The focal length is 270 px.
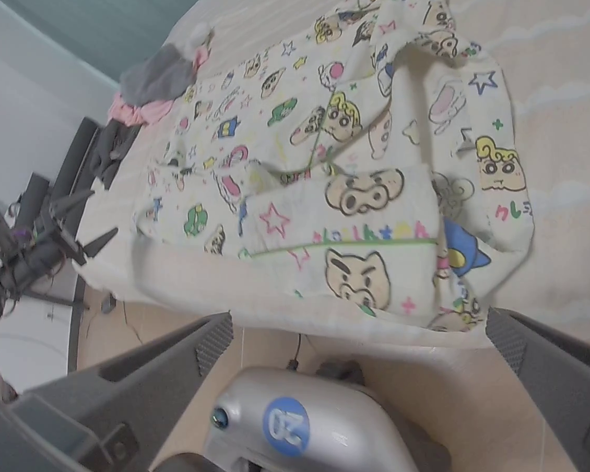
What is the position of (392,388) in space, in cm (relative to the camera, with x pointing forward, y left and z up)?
(54.5, -19.7, -34.4)

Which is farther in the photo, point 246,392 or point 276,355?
point 276,355

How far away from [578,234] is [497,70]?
0.453 ft

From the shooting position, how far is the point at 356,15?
263 millimetres

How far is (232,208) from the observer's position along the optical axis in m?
0.309

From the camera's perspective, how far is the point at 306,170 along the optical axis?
0.252 m

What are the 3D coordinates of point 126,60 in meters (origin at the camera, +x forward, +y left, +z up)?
(1.899, 1.553, 1.403)

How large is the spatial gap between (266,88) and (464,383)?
648mm

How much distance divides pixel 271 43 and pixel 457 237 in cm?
44.1

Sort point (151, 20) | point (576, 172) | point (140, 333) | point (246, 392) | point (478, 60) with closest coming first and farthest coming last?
point (576, 172) → point (478, 60) → point (246, 392) → point (140, 333) → point (151, 20)

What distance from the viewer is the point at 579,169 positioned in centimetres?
10.9

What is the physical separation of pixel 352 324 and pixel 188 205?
0.879ft

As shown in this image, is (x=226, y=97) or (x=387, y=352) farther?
(x=387, y=352)

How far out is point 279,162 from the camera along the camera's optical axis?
274 mm

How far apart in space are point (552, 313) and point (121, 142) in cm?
102.5

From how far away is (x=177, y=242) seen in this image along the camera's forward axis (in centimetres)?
36.4

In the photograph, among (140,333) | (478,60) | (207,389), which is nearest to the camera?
(478,60)

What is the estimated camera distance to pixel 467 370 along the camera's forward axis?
459 millimetres

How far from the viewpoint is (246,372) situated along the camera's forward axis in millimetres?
526

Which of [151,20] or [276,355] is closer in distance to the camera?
[276,355]

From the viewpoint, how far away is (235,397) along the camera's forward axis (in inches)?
19.26

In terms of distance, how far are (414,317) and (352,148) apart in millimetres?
158

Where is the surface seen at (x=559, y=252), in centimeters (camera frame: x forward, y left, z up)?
(11.6, -15.6, -1.8)
